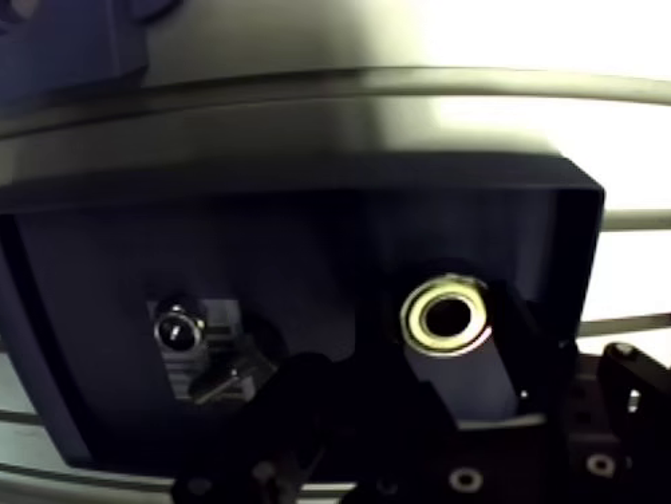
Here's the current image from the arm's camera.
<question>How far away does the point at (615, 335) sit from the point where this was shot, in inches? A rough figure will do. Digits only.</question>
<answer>8</answer>
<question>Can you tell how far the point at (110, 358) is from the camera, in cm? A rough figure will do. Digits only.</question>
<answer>20</answer>
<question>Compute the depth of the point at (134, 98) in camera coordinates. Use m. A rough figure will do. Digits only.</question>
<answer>0.16</answer>
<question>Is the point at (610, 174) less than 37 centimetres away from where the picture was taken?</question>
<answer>Yes.</answer>
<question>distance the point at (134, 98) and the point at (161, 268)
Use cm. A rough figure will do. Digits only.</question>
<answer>6</answer>
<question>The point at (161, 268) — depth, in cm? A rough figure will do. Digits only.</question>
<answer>18</answer>
